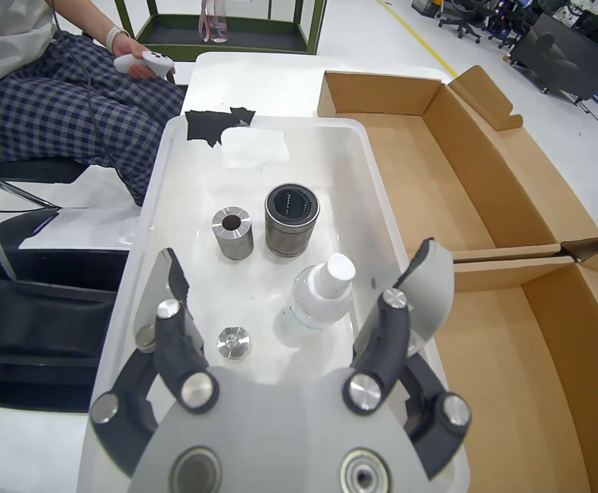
For a two-finger grasp, how wide is the small steel disc at pixel (233, 341) (inches)? Just the number.
Answer: 1.0
Measure the width of the bearing at pixel (291, 224) from the image. In inches, please. Just the number.
Answer: 1.8
Give the depth of the cylinder at pixel (231, 234) relative to the camera. In inches, please. Just the number.
Answer: 8.4
What is the real-world size of the bearing at pixel (291, 224) at its longest (inches)? Just the number.
Answer: 3.1
How far do you reckon the small steel disc at pixel (233, 341) is from the bearing at pixel (291, 224) (inches)? Just the number.
Answer: 4.2
The tape at pixel (214, 126) — depth (inches)? Just the number.
Answer: 8.7
Checking: how far is the tape at pixel (214, 126) from the cylinder at pixel (231, 234) (inches)? Just the number.
Answer: 4.4
